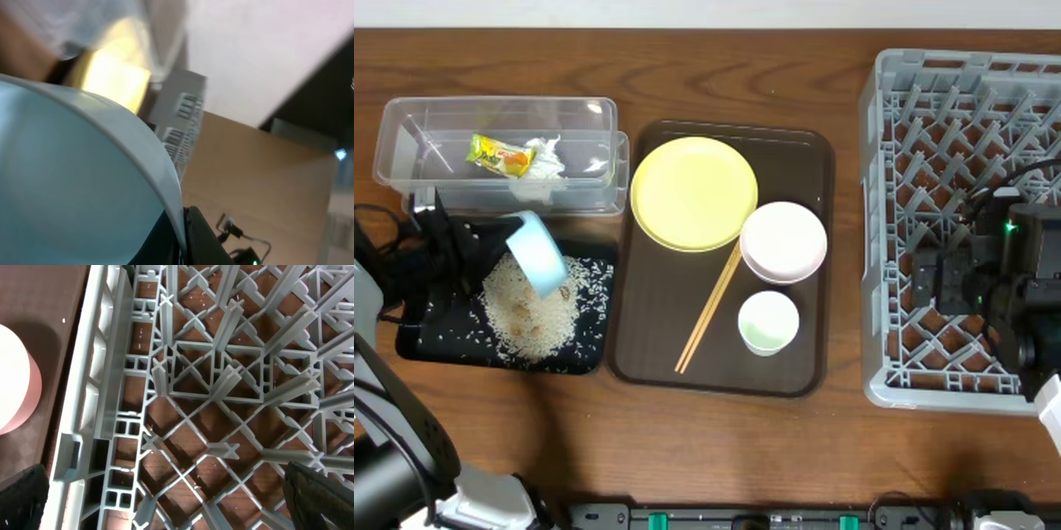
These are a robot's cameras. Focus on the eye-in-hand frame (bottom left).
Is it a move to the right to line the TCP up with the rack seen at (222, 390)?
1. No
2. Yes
2
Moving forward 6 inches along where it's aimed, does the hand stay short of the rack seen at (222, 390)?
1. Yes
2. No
2
